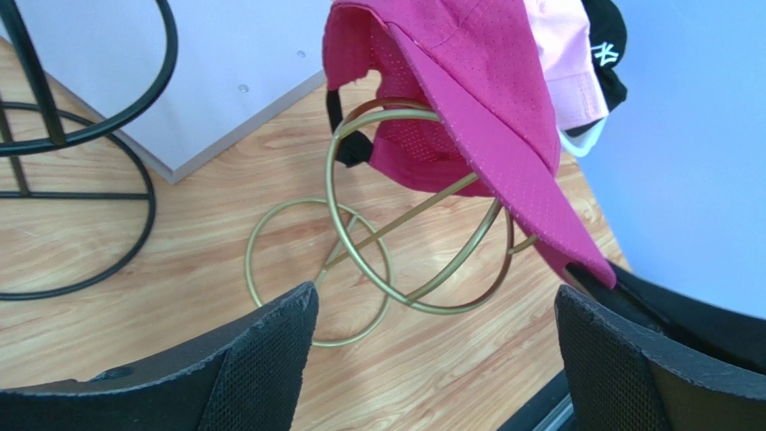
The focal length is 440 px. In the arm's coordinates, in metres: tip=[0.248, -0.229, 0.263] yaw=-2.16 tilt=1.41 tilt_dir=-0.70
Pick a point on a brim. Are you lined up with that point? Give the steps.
Brim: pixel (515, 176)
Spot straight below the gripper: (239, 391)
Error right in the picture ≈ 0.047 m
Error up in the picture ≈ 0.071 m
Picture right, in the arm's axes = (cos(yaw), sin(yaw)) = (cos(-2.16), sin(-2.16)) = (-0.556, -0.831)
Picture up, in the arm's axes = (-sin(yaw), cos(yaw)) = (0.831, -0.556)
Move = error right · picture right + error up · picture up = 0.047 · (-0.556, -0.831) + 0.071 · (0.831, -0.556) = (0.033, -0.079) m
Goal = tip + move = (0.248, -0.229) + (0.033, -0.079) = (0.281, -0.308) m
Length of the move = √(0.033² + (-0.079)²) = 0.086 m
Lined up (within 0.02 m)? 0.086 ≥ 0.02, so no
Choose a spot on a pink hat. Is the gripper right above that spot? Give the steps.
Pink hat: pixel (447, 44)
Spot straight below the gripper: (239, 391)
Error right in the picture ≈ 0.002 m
Error up in the picture ≈ 0.125 m
Picture right, in the arm's axes = (cos(yaw), sin(yaw)) = (cos(-2.16), sin(-2.16)) = (-0.556, -0.831)
Picture up, in the arm's axes = (-sin(yaw), cos(yaw)) = (0.831, -0.556)
Move = error right · picture right + error up · picture up = 0.002 · (-0.556, -0.831) + 0.125 · (0.831, -0.556) = (0.103, -0.071) m
Goal = tip + move = (0.248, -0.229) + (0.103, -0.071) = (0.351, -0.300) m
Length of the move = √(0.103² + (-0.071)²) = 0.125 m
Lined up (within 0.02 m)? 0.125 ≥ 0.02, so no
